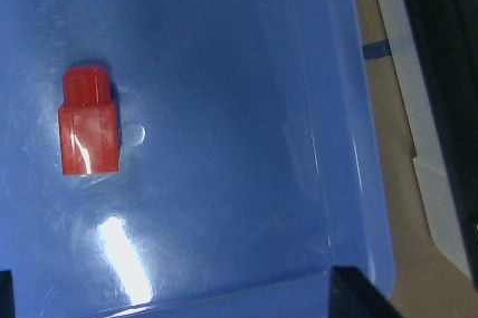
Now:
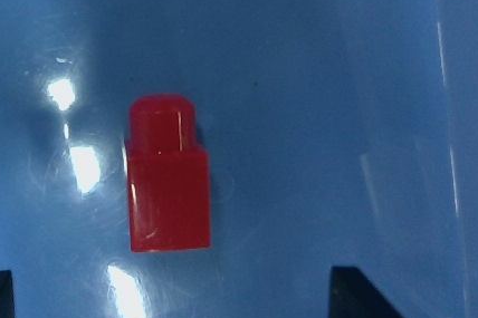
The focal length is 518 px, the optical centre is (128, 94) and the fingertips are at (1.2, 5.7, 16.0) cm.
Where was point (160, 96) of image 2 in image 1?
[83, 66]
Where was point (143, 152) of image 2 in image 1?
[69, 105]
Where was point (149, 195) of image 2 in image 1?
[72, 135]
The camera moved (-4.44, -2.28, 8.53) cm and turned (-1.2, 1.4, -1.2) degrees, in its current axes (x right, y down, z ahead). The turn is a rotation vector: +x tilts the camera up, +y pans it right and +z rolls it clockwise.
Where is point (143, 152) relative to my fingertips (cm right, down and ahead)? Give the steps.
Match in image 1: (69, 105)
Lens distortion: small
Corrected for the turn = (69, 105) rotated by (1.2, -1.4, 1.2) degrees = (56, 93)
Shift in x = 56 − 143 = -87 px
Pixels from centre = 56 − 128 = -72 px
Depth = (focal length × move right − pixels from centre × move ahead) ÷ shift = (518 × (-4.44) − (-72) × 8.53) ÷ (-87) = (-2299.92 − (-614.16)) ÷ (-87) = -1685.76 ÷ (-87) = 19.4 cm
Right of the camera = (x − centre x) × depth ÷ focal length = (143 − 128) × 19.4 ÷ 518 = 0.6 cm
Down from the camera = (y − centre y) × depth ÷ focal length = (152 − 94) × 19.4 ÷ 518 = 2.2 cm
From the fingertips = (right, down, depth) − fingertips = (0.6, 2.2, 19.4) − (1.2, 5.7, 16.0) = (-0.6, -3.5, 3.4) cm
Is that point where the fingertips would close? no
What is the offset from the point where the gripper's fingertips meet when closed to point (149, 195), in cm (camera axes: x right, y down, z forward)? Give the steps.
Match in image 1: (72, 135)
Lens distortion: small
Corrected for the turn = (72, 135) rotated by (1.2, -1.4, 1.2) degrees = (59, 123)
Shift in x = 59 − 149 = -90 px
Pixels from centre = 59 − 128 = -69 px
Depth = (focal length × move right − pixels from centre × move ahead) ÷ shift = (518 × (-4.44) − (-69) × 8.53) ÷ (-90) = (-2299.92 − (-588.57)) ÷ (-90) = -1711.35 ÷ (-90) = 19.0 cm
Right of the camera = (x − centre x) × depth ÷ focal length = (149 − 128) × 19.0 ÷ 518 = 0.8 cm
Down from the camera = (y − centre y) × depth ÷ focal length = (195 − 94) × 19.0 ÷ 518 = 3.7 cm
From the fingertips = (right, down, depth) − fingertips = (0.8, 3.7, 19.0) − (1.2, 5.7, 16.0) = (-0.4, -2.0, 3.0) cm
Is that point where the fingertips would close? no
